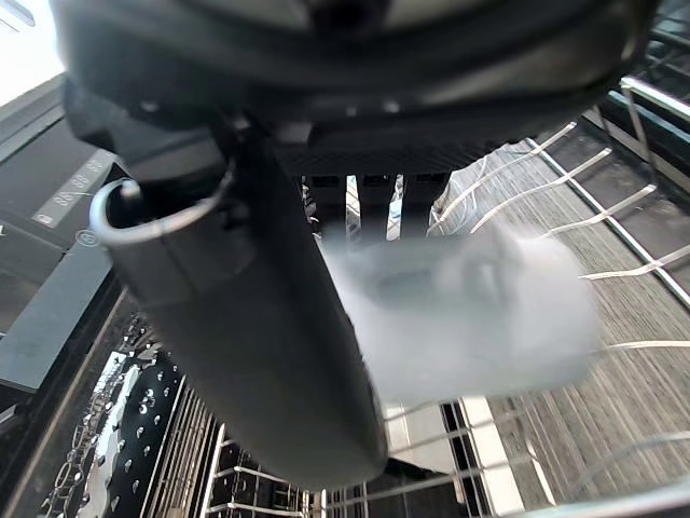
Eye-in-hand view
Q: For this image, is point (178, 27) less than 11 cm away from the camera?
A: yes
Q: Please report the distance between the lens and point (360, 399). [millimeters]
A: Roughly 76 mm.
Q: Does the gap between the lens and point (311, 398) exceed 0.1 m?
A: no
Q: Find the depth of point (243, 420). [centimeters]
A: Somewhere near 6.4 cm.
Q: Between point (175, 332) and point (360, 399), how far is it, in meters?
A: My estimate is 0.043 m.
